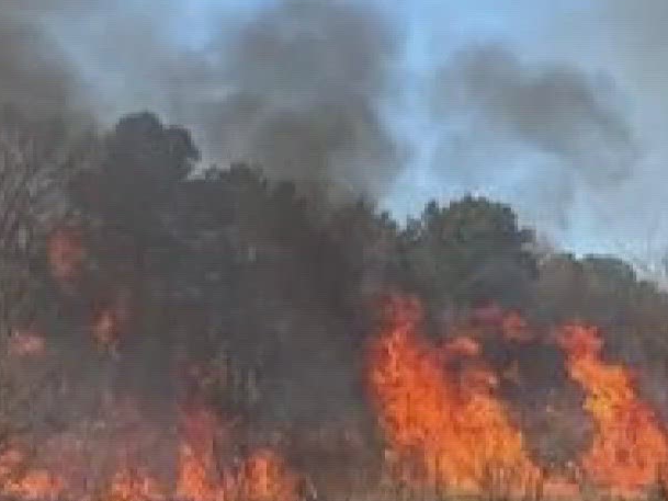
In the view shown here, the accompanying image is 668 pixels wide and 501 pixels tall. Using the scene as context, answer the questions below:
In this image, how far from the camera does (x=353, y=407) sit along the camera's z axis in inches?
904

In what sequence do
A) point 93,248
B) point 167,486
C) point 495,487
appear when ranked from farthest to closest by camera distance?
point 93,248 → point 167,486 → point 495,487

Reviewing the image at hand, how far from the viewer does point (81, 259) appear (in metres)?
24.8

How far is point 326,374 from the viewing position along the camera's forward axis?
24258 millimetres

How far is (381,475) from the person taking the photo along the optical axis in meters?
17.4

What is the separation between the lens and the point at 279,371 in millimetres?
24667

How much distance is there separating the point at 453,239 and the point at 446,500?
15.7 metres

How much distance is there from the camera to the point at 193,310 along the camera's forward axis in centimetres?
2595

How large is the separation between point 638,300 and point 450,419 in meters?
3.33

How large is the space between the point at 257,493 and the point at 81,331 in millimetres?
15368

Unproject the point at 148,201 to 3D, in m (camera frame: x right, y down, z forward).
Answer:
(-3.22, -0.86, 25.64)

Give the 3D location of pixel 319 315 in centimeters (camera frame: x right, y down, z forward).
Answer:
(-23, 115, 2558)

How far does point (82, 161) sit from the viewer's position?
24.2 metres

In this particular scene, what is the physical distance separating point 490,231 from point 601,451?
6819mm

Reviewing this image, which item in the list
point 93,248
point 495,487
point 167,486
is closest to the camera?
point 495,487

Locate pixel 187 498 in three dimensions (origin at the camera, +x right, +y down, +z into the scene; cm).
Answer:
(-173, 295, 1737)

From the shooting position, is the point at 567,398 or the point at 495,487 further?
the point at 567,398

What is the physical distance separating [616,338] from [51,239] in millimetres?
9261

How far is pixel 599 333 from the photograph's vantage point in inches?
921

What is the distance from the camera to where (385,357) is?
79.2 ft

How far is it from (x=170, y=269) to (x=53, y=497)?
1120cm

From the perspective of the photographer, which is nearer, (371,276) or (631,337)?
(631,337)
